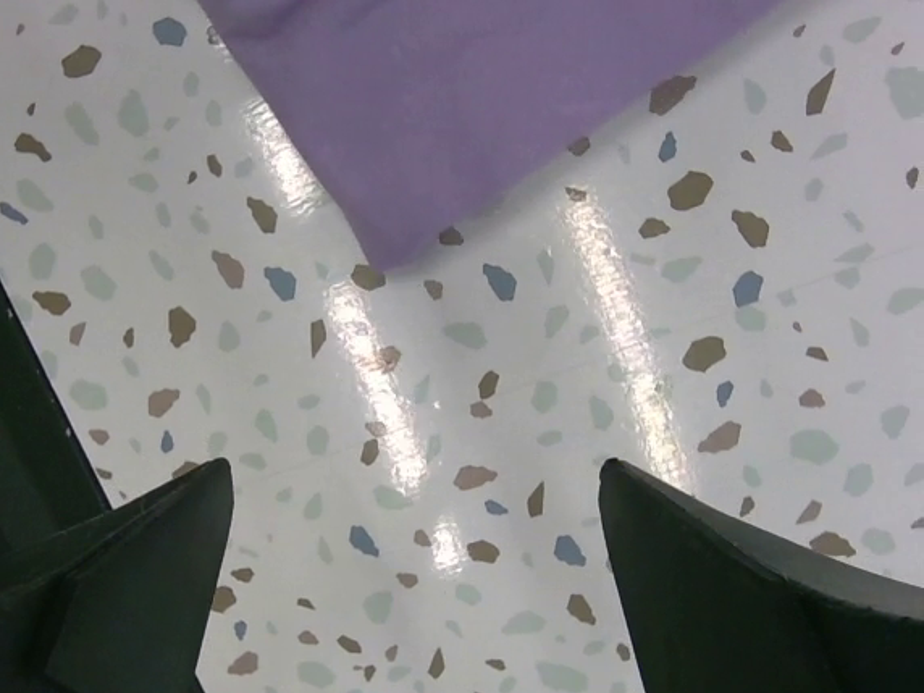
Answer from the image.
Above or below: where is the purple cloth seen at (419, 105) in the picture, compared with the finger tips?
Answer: above
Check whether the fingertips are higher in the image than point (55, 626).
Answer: yes
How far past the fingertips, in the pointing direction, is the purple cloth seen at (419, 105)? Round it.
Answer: 0.19 m
